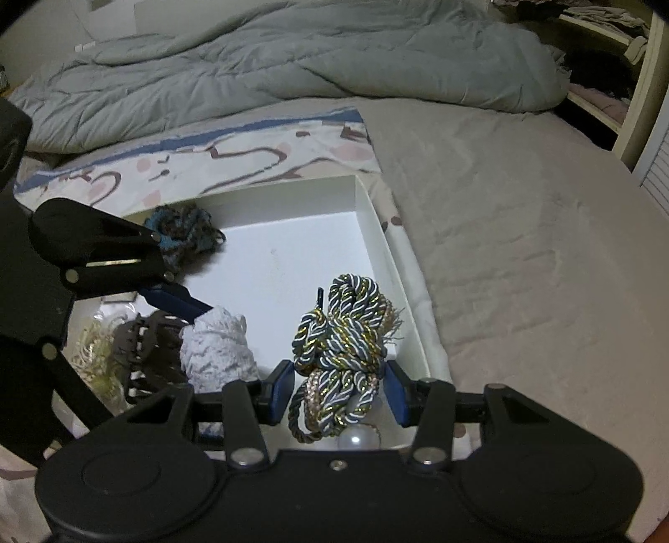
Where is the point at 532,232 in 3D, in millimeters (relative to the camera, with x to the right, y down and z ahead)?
(257, -77, 358)

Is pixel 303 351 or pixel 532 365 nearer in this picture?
pixel 303 351

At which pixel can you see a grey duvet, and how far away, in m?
(292, 54), 0.568 m

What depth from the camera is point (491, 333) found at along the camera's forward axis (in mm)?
275

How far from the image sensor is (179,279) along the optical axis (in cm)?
29.0

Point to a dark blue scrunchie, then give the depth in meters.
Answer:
[183,230], 0.271 meters

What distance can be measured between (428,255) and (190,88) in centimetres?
66.7

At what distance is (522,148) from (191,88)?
2.448 ft

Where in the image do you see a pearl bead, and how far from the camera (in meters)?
(356,438), 0.116 meters

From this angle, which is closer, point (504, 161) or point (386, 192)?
point (386, 192)

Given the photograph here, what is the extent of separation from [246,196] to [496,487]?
333 mm

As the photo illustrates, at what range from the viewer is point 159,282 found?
0.158m

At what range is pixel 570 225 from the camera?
1.212ft

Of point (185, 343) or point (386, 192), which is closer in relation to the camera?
point (185, 343)

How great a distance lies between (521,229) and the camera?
36.2 cm

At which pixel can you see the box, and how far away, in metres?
(371, 217), 0.281 metres

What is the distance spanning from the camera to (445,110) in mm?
600

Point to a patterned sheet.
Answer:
(234, 150)

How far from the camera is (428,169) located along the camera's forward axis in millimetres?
443

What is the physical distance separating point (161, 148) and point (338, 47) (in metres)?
0.474

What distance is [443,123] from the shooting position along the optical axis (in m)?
0.554

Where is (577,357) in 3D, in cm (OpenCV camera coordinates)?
(24.2, 6.9, 24.6)
